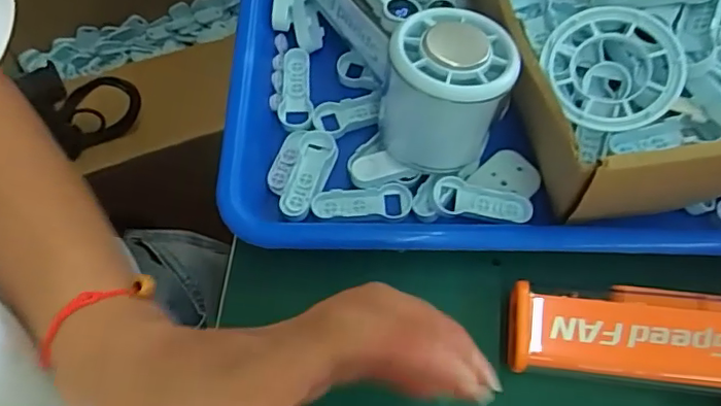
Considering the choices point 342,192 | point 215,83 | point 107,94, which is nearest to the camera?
point 342,192

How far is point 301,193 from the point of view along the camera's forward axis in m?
0.291

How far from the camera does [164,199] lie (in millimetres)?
513

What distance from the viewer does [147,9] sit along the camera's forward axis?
0.795 meters

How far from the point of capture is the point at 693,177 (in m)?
0.232

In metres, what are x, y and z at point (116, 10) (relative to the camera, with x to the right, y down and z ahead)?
(-0.331, -0.261, 0.777)

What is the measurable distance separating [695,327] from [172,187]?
41.8cm

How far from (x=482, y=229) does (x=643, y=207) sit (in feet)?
0.254

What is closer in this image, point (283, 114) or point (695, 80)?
point (695, 80)

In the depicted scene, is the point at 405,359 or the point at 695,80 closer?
the point at 405,359

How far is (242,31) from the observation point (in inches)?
13.43

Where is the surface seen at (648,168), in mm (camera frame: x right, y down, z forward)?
(111, -13, 221)

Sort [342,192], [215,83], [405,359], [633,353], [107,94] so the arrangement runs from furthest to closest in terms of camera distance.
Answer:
[215,83]
[107,94]
[342,192]
[633,353]
[405,359]

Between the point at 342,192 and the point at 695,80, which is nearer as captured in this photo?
the point at 695,80

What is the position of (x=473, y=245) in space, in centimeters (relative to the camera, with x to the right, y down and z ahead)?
(5.2, 2.0, 26.3)

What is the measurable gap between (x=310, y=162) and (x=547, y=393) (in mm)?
162

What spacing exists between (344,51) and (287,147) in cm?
6.6

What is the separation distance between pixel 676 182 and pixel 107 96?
450mm

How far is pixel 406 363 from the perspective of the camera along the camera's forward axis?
0.166 metres

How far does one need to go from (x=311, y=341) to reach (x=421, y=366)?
0.034m

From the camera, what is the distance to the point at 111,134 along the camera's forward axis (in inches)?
20.53

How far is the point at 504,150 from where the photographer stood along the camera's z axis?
0.997 feet

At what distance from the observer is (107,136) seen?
20.50 inches
